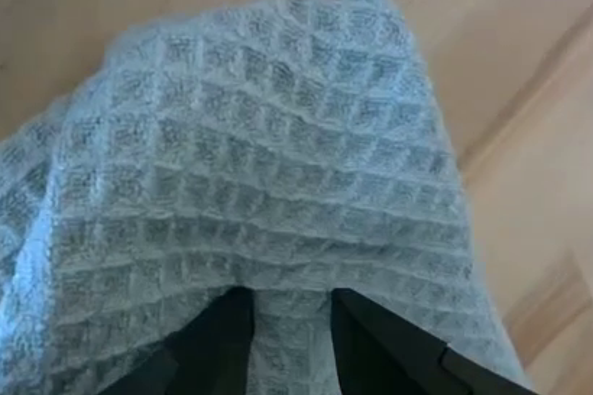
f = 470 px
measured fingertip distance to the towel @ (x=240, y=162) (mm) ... 37
